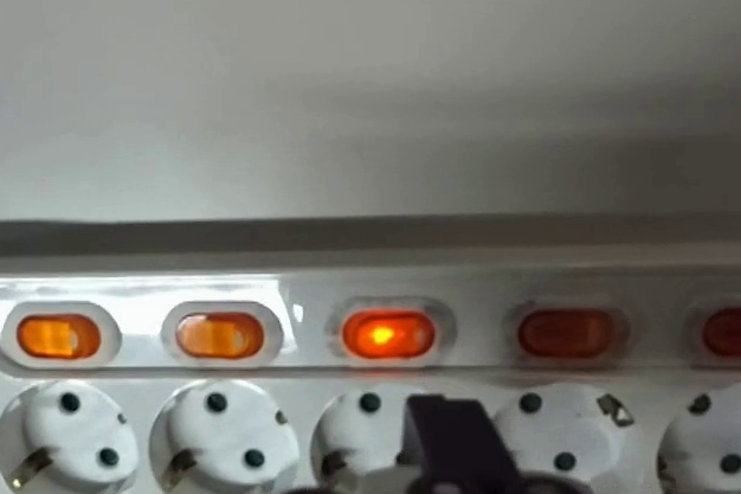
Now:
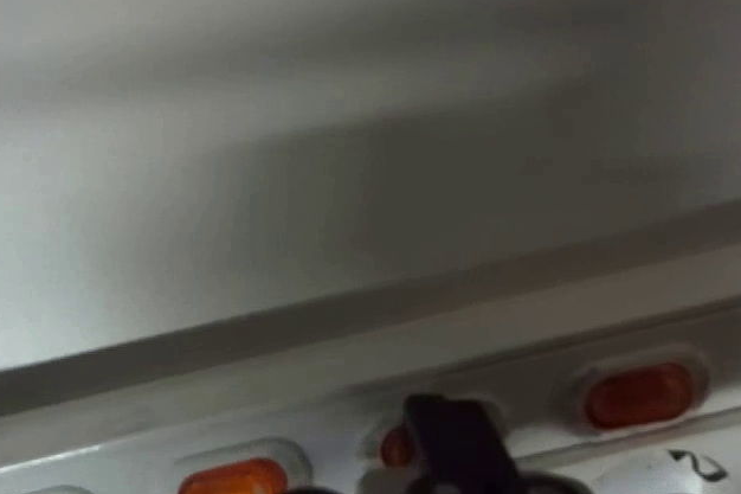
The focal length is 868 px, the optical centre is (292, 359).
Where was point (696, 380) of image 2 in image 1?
[618, 330]
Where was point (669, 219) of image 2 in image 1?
[647, 212]
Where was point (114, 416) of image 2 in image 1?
[147, 264]
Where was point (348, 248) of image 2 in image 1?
[367, 180]
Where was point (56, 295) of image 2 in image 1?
[130, 170]
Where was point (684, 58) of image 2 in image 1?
[680, 75]
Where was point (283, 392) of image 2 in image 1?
[277, 267]
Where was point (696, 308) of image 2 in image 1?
[629, 268]
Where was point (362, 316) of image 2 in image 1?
[368, 241]
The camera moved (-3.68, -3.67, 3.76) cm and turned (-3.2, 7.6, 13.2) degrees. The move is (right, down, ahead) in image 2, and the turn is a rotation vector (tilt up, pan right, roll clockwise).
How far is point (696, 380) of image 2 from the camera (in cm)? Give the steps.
Same point in image 1: (618, 330)
Lens distortion: small
Without the rotation = (618, 330) rotated by (3.2, -7.6, -13.2) degrees = (475, 225)
Disparity in x = 475 - 696 = -221 px
Pixels from centre = 475 - 292 = 183 px
Depth = (focal length * move right - pixels from centre * move ahead) / disparity = (868 * (-3.68) - 183 * 3.76) / (-221) = (-3194.24 - 688.08) / (-221) = -3882.32 / (-221) = 17.6 cm
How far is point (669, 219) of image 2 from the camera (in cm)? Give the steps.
Same point in image 1: (647, 212)
Lens distortion: small
Without the rotation = (647, 212) rotated by (3.2, -7.6, -13.2) degrees = (477, 107)
Disparity in x = 477 - 669 = -192 px
Pixels from centre = 477 - 292 = 185 px
Depth = (focal length * move right - pixels from centre * move ahead) / disparity = (868 * (-3.68) - 185 * 3.76) / (-192) = (-3194.24 - 695.6) / (-192) = -3889.84 / (-192) = 20.3 cm
